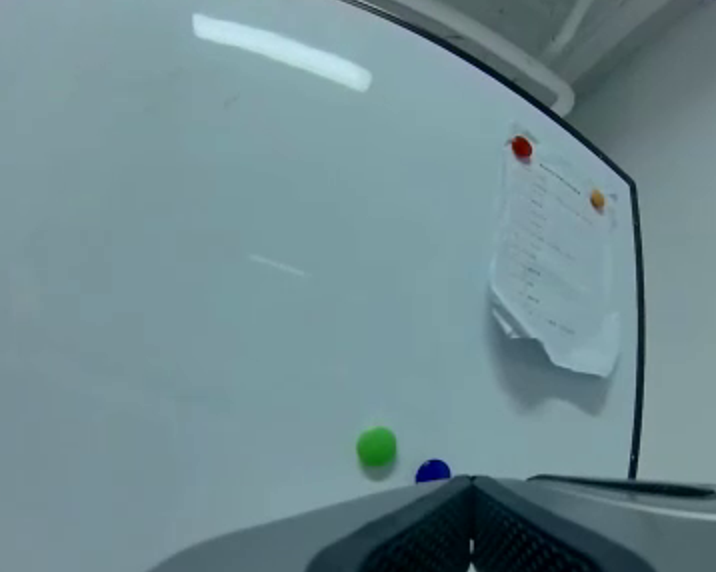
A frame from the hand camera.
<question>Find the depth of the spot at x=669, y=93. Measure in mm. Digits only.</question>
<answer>829</answer>
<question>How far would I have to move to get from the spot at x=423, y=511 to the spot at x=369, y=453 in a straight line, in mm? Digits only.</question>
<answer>126</answer>
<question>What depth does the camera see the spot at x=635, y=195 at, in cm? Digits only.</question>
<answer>37.7</answer>
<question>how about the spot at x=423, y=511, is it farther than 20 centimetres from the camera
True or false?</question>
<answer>false</answer>
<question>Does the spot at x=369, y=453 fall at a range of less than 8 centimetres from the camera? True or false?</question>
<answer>false</answer>
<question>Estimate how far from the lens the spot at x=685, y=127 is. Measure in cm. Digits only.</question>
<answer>73.1</answer>
